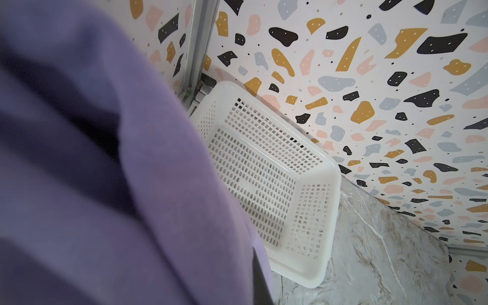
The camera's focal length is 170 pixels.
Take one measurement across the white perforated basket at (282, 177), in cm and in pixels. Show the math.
Real size ≈ 37.9 cm
Edges: (228, 81), (328, 259)
Apparent size = √((328 − 228)² + (259 − 81)²) = 204 px
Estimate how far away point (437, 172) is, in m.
0.443
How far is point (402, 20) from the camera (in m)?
0.230
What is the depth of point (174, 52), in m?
0.296
